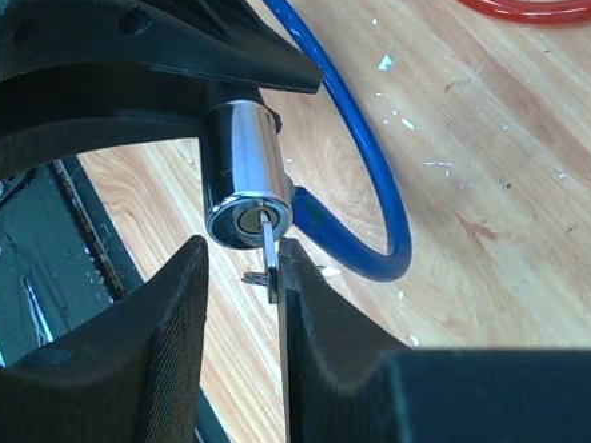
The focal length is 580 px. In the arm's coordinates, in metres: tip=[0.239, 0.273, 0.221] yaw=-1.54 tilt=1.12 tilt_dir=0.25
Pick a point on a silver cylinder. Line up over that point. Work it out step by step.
Silver cylinder: pixel (247, 188)
Going straight down, the gripper lands at: (340, 265)
Error right in the image ≈ -0.001 m
Error up in the image ≈ 0.016 m
Image right, in the arm's axes = (cos(yaw), sin(yaw)) = (cos(-1.54), sin(-1.54)) = (0.031, -1.000)
Image up, in the arm's axes = (-sin(yaw), cos(yaw)) = (1.000, 0.031)
Move = error right × image right + error up × image up = -0.001 × (0.031, -1.000) + 0.016 × (1.000, 0.031) = (0.016, 0.001) m
Goal = tip + move = (0.239, 0.273) + (0.016, 0.001) = (0.255, 0.274) m
Distance to move = √(0.016² + 0.001²) = 0.016 m
Lined up before moving (within 0.02 m)? 0.016 < 0.02, so yes
